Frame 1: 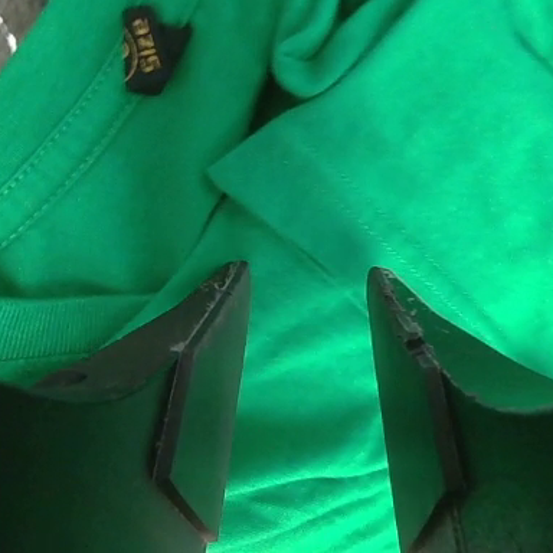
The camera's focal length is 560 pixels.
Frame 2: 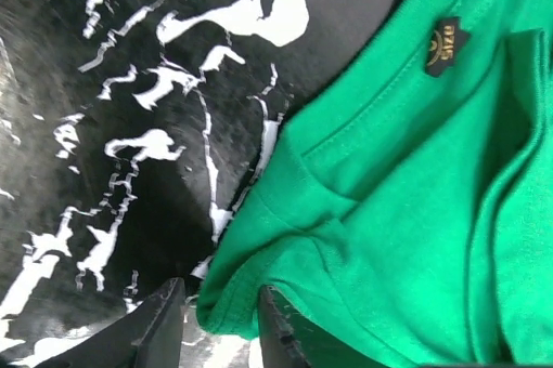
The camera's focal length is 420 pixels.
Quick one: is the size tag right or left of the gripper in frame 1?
left
